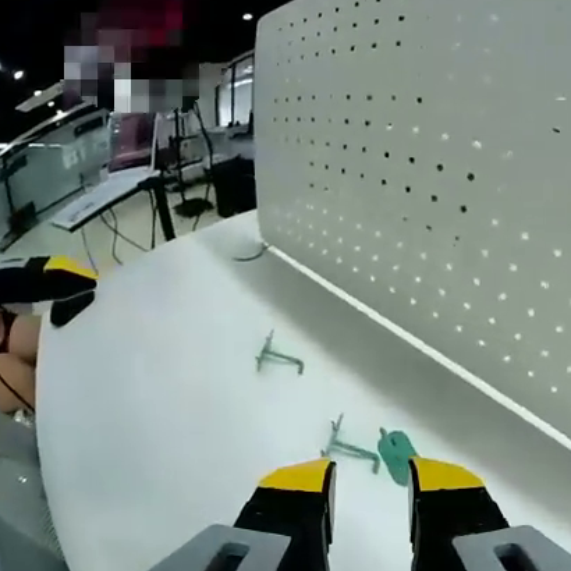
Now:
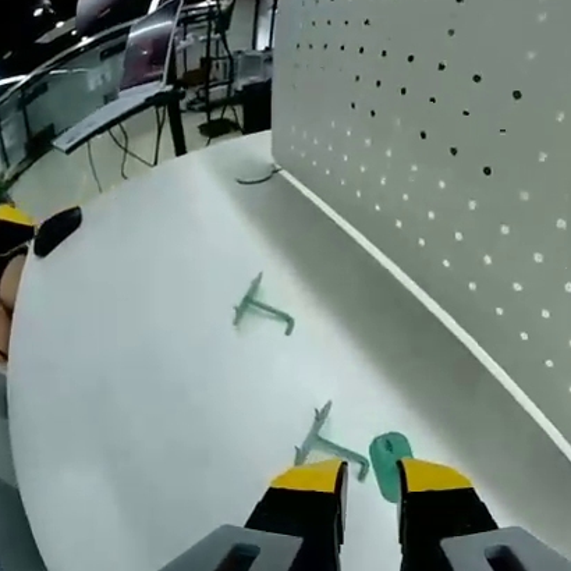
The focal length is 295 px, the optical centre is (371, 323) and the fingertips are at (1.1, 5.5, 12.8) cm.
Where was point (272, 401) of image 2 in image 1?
[296, 423]
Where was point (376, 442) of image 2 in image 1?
[384, 439]
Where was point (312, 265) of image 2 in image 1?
[312, 322]
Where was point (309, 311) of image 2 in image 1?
[317, 357]
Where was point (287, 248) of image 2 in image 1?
[290, 312]
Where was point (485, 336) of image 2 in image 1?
[475, 365]
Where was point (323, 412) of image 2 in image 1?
[338, 423]
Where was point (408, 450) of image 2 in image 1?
[410, 447]
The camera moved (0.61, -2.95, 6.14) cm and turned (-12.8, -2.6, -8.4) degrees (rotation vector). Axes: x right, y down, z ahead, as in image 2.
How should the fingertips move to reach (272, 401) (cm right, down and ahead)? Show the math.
In image 1: (296, 423)
Lens distortion: small
Corrected for the turn = (296, 423) rotated by (12.8, 2.6, 8.4) degrees = (305, 343)
Shift in y = 343 − 401 = -58 px
Pixels from centre = 343 − 323 = 20 px
Depth = (focal length × move down − pixels from centre × move ahead) ÷ shift = (295 × (-2.95) − 20 × 6.14) ÷ (-58) = (-870.25 − 122.8) ÷ (-58) = -993.05 ÷ (-58) = 17.1 cm
Right of the camera ≈ -6.1 cm
Down from the camera ≈ 4.9 cm
From the fingertips = (right, down, depth) − fingertips = (-6.1, 4.9, 17.1) − (1.1, 5.5, 12.8) = (-7.2, -0.6, 4.3) cm
Is that point where the fingertips would close? no
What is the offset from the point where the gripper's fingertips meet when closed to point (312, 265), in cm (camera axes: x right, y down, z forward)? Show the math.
In image 1: (312, 322)
Lens distortion: too large to triangulate
Estimated depth ≈ 25.2 cm
Right of the camera ≈ -5.1 cm
Down from the camera ≈ -5.1 cm
From the fingertips = (right, down, depth) − fingertips = (-5.1, -5.1, 25.2) − (1.1, 5.5, 12.8) = (-6.2, -10.6, 12.4) cm
Is that point where the fingertips would close? no
